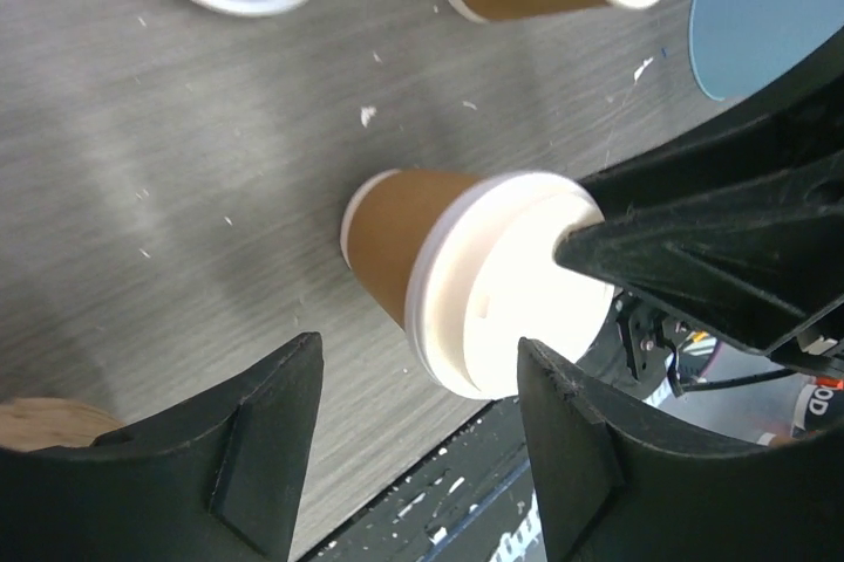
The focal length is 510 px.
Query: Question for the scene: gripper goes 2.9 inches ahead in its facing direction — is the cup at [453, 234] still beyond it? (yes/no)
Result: No
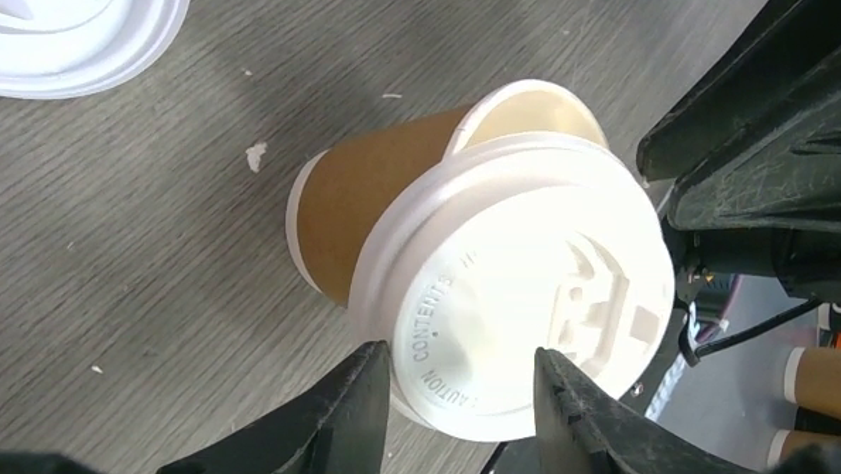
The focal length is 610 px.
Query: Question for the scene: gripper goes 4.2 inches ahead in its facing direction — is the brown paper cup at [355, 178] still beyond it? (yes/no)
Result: No
